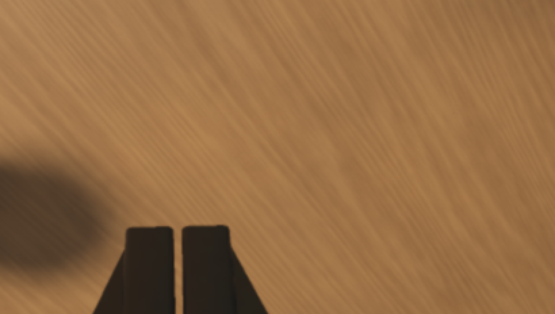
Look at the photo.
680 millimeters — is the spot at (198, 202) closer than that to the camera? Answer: yes
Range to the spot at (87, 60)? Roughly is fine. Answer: about 290 millimeters
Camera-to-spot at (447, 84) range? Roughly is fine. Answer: about 317 millimeters
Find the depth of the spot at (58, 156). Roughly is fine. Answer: about 316 millimeters
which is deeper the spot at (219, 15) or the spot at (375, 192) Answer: the spot at (375, 192)
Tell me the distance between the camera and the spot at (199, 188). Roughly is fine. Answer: about 335 millimeters
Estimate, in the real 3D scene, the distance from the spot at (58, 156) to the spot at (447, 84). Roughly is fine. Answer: about 154 millimeters
